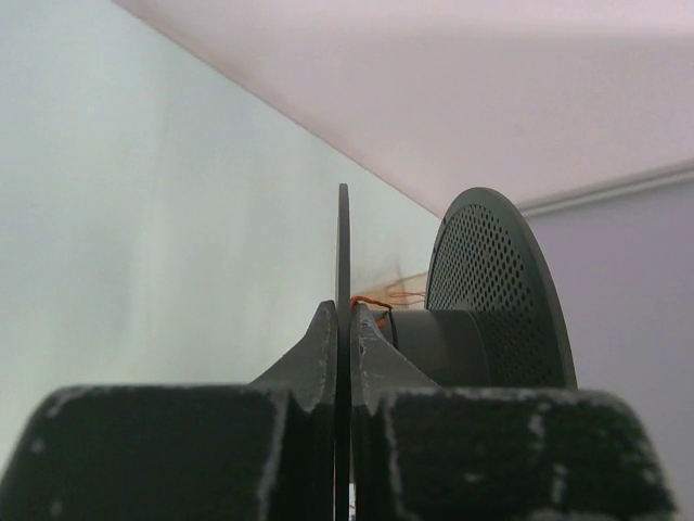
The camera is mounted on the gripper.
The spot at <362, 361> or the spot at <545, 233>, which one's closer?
spot at <362, 361>
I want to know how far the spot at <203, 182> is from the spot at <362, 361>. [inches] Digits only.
17.7
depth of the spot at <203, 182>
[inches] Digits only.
19.4
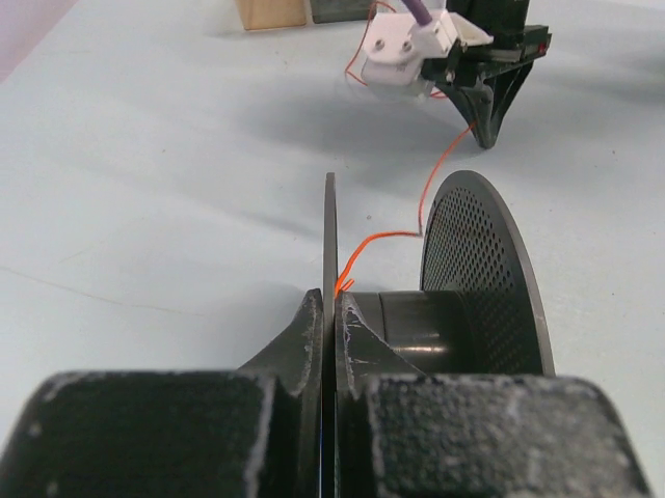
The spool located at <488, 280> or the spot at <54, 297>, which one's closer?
spool located at <488, 280>
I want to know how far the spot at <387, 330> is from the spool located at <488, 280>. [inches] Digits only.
1.9
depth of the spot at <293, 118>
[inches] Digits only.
16.2
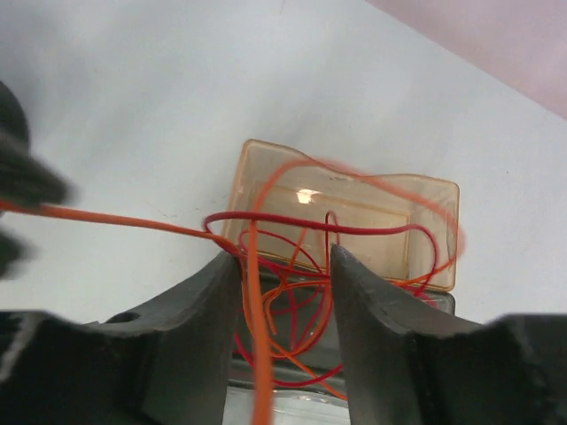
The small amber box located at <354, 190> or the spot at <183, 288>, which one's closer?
spot at <183, 288>
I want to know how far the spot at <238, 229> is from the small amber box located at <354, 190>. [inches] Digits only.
4.0
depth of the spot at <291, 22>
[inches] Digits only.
14.1
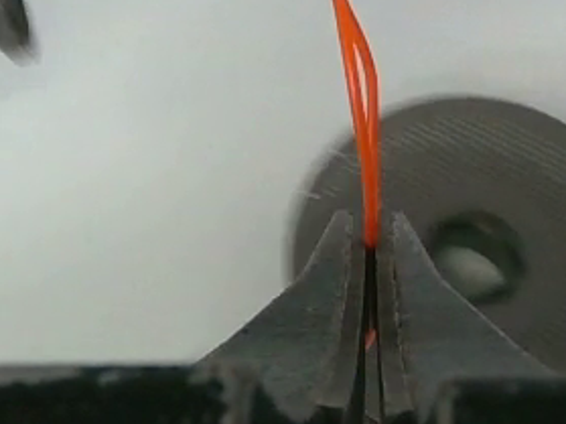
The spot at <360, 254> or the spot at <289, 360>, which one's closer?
spot at <289, 360>
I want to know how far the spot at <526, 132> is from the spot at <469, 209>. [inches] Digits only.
2.4
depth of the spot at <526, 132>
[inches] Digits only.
17.5
